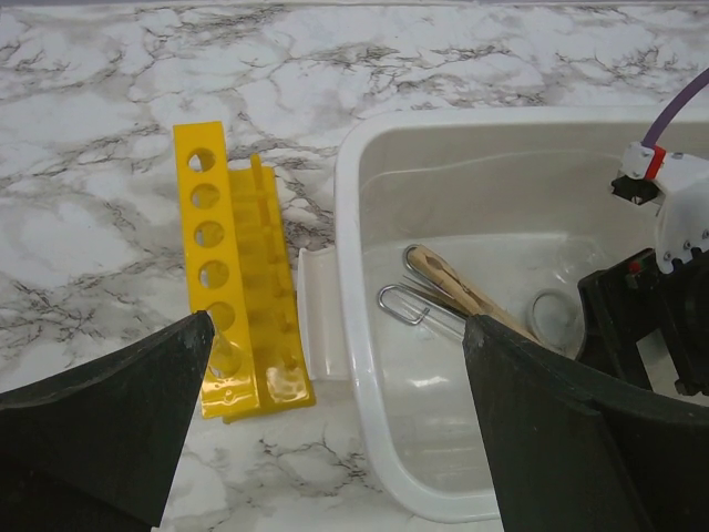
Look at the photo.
Q1. Which way must you shift to be aligned with the tan wooden stick seen at (471, 298): left or right?
1. right
2. left
A1. 1

Q2. Is the separation between the white tub seen at (501, 188) and the tool tip below 4 inches?
1. No
2. Yes
A2. 1

Q3. Tell me which way, left or right, the TCP should go for the yellow holed rack seen at (239, 282).
1. left
2. right
A3. 1

